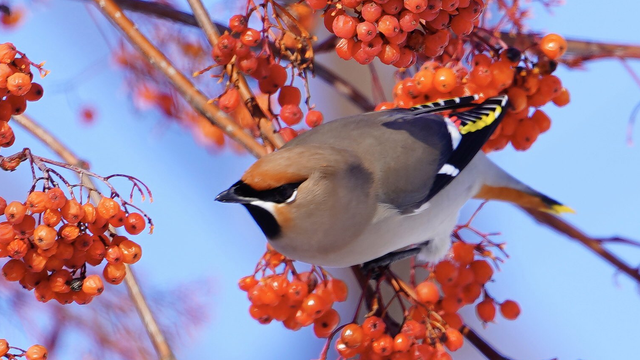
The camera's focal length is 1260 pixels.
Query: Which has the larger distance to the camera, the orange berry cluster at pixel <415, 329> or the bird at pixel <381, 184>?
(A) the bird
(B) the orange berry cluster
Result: (A)
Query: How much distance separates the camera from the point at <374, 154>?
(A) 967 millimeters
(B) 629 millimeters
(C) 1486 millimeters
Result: (B)
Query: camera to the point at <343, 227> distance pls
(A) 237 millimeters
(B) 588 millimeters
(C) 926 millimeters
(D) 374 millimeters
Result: (B)
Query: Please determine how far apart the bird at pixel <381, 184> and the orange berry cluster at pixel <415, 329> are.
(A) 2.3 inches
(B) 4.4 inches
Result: (B)
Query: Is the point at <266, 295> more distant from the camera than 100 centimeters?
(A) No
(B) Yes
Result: (A)
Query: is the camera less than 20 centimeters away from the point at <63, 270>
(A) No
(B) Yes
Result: (A)
